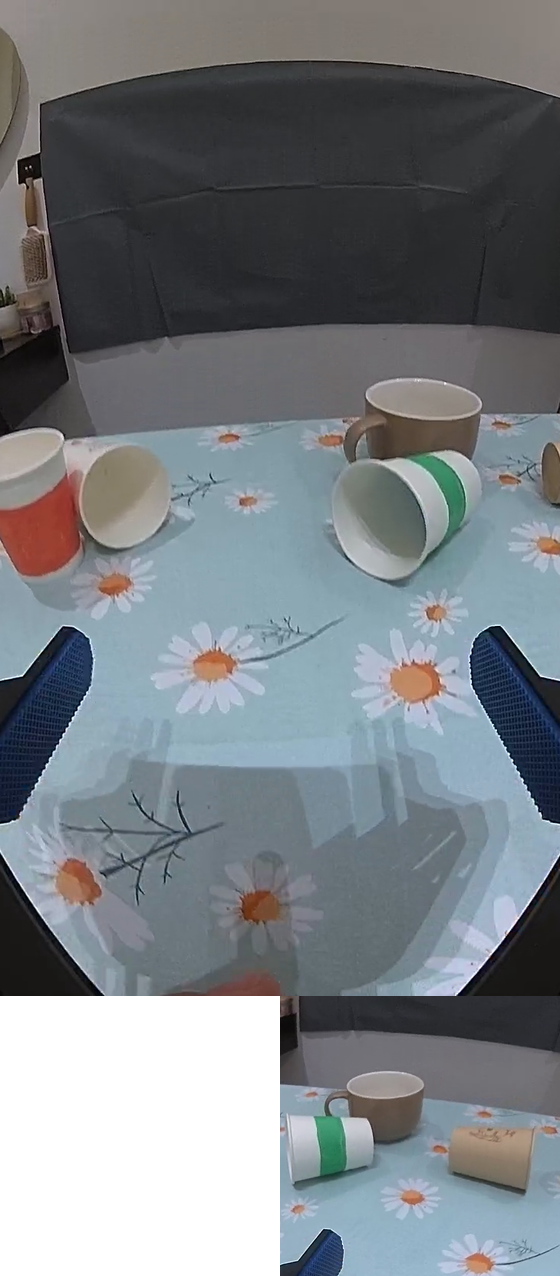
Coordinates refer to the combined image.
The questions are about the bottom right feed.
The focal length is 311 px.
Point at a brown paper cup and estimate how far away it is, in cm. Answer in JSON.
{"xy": [492, 1156], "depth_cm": 31.1}
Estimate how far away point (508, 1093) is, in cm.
103.9
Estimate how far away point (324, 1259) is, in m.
0.094
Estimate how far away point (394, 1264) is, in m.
0.234
